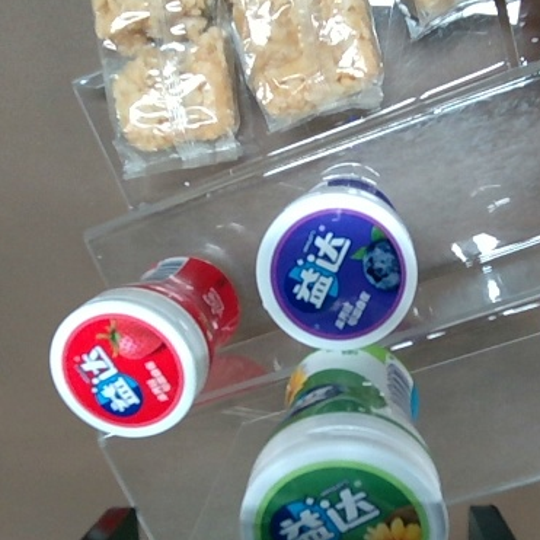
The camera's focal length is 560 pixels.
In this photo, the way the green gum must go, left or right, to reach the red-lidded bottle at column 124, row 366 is left.
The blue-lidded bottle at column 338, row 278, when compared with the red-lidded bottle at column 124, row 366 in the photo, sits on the right.
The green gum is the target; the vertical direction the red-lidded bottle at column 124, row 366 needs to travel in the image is down.
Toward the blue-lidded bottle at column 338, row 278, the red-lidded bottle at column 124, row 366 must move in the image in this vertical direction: up.
